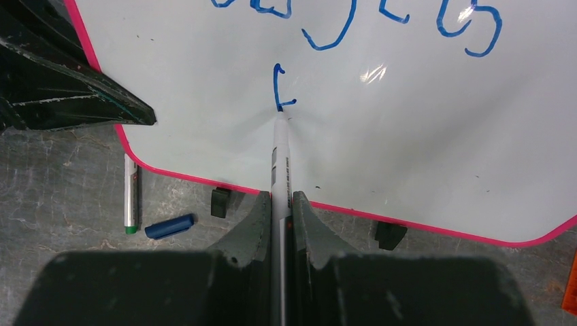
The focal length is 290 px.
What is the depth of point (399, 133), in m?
0.184
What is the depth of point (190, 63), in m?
0.174
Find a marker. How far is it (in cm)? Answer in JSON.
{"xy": [130, 168], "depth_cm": 26.2}
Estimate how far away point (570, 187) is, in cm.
18.7
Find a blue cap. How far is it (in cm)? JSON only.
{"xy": [165, 229], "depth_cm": 26.3}
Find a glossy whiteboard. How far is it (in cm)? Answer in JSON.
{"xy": [429, 84], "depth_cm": 15.7}
